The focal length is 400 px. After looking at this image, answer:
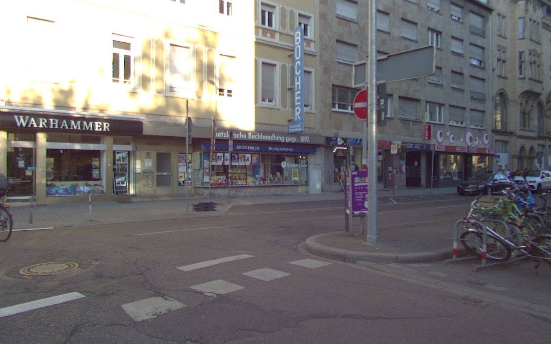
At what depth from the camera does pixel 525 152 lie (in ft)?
143

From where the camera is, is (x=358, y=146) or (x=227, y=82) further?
(x=358, y=146)

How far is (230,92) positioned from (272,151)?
400 cm

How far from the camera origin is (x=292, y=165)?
933 inches

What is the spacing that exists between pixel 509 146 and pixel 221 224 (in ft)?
131

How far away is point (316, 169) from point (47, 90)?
51.0 ft

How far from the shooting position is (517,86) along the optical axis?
41951 mm

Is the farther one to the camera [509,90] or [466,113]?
[509,90]

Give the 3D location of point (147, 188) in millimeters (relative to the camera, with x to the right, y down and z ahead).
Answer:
(-6292, 800, 18971)

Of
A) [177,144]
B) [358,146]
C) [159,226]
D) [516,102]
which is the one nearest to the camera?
[159,226]

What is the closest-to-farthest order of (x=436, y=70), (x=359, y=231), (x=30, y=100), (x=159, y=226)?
1. (x=436, y=70)
2. (x=359, y=231)
3. (x=159, y=226)
4. (x=30, y=100)

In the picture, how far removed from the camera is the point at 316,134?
2498cm

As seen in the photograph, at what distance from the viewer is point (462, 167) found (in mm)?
36112

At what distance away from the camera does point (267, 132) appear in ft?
74.0

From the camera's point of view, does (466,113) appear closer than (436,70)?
No

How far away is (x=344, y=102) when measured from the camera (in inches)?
1157

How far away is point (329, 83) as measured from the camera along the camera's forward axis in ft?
84.7

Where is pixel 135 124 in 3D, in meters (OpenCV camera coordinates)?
(-6.25, -2.06, 17.13)

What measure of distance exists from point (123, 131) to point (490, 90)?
3576 centimetres

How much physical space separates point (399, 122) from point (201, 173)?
16.8m

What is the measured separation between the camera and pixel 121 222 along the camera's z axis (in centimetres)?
1169

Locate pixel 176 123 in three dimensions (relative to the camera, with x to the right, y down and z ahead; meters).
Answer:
(-4.86, -2.34, 19.00)

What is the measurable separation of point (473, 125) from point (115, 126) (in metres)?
32.8
